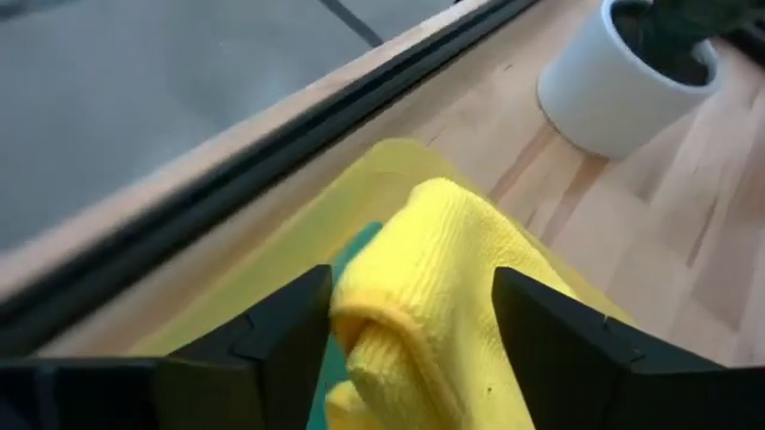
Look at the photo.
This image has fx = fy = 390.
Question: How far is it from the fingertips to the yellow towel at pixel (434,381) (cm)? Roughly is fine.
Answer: around 3 cm

